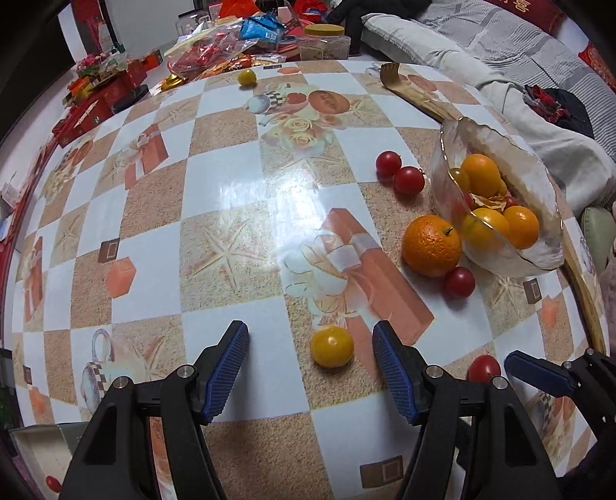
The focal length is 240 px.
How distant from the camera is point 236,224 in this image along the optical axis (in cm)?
14.7

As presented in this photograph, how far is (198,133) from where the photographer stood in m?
0.185

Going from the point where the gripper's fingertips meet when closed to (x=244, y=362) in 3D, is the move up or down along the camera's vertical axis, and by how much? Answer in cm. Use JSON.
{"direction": "down", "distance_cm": 1.9}

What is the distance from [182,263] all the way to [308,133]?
144 millimetres

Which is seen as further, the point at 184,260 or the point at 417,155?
the point at 417,155

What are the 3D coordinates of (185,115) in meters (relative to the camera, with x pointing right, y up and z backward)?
(-0.139, 0.164, -0.200)

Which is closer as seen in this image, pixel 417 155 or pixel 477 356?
pixel 477 356

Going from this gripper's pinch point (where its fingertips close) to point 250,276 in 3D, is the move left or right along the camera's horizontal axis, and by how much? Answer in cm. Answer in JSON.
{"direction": "left", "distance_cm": 3.5}

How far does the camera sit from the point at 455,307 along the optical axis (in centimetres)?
12.8

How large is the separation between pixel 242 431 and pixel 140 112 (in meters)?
0.381

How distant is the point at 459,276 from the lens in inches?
4.70

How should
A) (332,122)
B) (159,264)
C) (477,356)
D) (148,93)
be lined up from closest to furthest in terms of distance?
(477,356) → (159,264) → (332,122) → (148,93)

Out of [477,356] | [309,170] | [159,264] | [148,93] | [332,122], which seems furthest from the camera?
[148,93]

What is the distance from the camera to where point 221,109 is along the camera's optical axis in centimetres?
19.9

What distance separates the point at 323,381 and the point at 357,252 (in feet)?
0.252

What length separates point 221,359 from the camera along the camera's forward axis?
84 millimetres

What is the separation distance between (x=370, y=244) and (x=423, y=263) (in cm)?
3.6

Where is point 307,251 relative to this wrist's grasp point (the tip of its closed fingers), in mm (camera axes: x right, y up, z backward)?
(-1, 41, -10)

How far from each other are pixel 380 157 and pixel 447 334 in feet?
0.418

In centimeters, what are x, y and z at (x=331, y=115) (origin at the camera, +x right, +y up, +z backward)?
(2.0, 13.9, -19.2)

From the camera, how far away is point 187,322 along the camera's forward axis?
0.124m

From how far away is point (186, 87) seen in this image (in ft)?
0.756

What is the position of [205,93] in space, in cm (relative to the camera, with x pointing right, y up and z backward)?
(-13.1, 21.0, -21.8)

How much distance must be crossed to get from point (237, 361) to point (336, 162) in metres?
0.149

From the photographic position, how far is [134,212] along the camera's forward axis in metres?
0.153

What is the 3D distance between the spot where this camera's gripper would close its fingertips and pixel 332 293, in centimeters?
2.2

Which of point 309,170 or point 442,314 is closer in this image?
point 442,314
